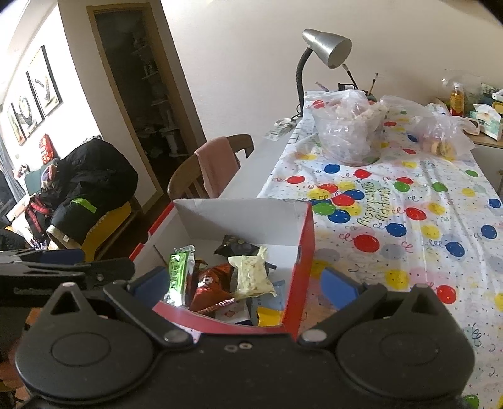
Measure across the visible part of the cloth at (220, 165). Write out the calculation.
True size ~ 14.8 cm
Edge pixels: (201, 172), (236, 161)
Apparent size = sqrt((236 - 201)**2 + (172 - 161)**2) = 37 px
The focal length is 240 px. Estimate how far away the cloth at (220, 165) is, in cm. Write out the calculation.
Depth = focal length * true size / apparent size = 240 * 14.8 / 37 = 96.0 cm
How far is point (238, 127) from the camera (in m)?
1.204
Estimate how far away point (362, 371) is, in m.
0.040
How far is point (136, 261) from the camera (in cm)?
36.5
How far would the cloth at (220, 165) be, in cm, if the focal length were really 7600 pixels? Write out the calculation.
Depth = focal length * true size / apparent size = 7600 * 14.8 / 37 = 3040.0 cm
